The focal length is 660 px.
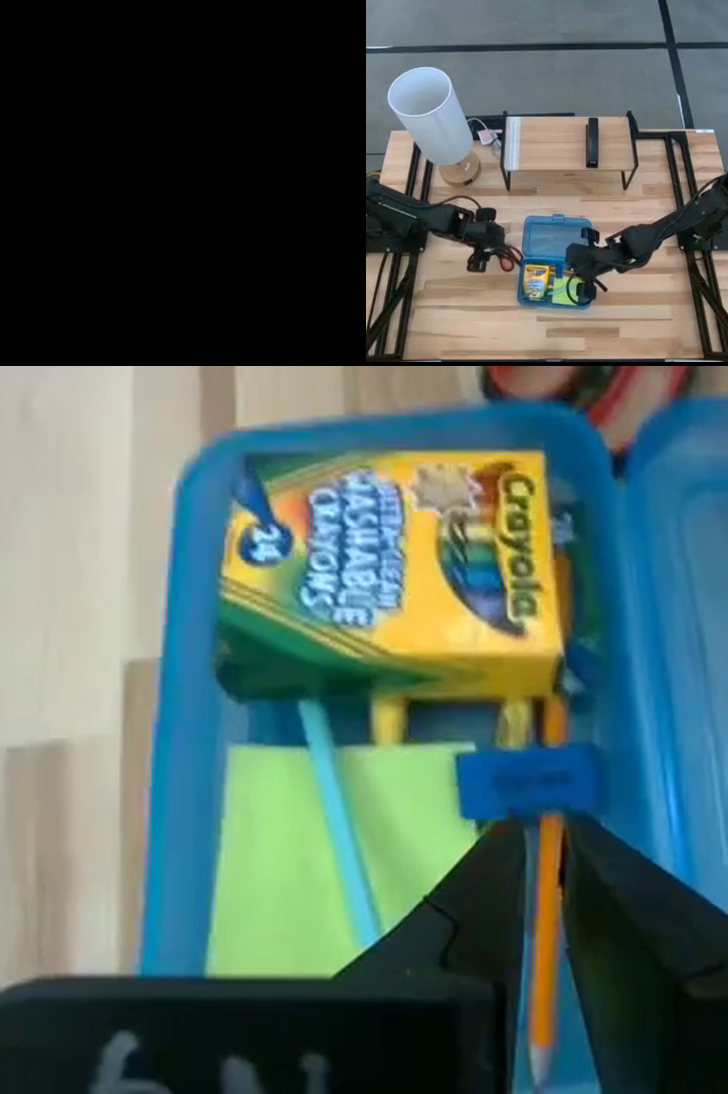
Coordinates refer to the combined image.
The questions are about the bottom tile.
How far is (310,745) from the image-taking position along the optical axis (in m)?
0.202

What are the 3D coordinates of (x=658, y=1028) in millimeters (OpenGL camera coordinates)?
(29, -30, -61)

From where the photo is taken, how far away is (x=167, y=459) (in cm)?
27.7

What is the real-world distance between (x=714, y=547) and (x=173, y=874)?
0.693ft

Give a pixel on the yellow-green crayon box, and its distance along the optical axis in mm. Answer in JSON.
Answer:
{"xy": [385, 569], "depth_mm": 186}

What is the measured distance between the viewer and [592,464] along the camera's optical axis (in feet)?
0.665

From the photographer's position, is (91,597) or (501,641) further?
(91,597)

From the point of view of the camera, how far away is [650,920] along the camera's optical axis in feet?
0.212

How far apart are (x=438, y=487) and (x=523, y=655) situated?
0.057 meters

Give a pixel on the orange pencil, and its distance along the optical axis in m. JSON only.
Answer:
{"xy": [540, 975], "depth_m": 0.181}

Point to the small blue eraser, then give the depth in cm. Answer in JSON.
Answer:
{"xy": [531, 779], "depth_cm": 18.7}

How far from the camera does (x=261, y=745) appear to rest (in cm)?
22.6

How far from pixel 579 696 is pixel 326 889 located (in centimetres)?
9.7

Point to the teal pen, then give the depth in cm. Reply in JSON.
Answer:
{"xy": [336, 842], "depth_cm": 19.3}

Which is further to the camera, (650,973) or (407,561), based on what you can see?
(407,561)

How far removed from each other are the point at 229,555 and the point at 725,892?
0.585 ft

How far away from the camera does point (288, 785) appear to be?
202mm

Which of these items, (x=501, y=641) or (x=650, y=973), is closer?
(x=650, y=973)

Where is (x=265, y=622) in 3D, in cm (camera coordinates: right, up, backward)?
(-2.6, 3.0, -18.9)

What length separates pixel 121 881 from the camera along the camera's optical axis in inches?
9.21

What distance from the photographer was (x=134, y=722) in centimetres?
25.0
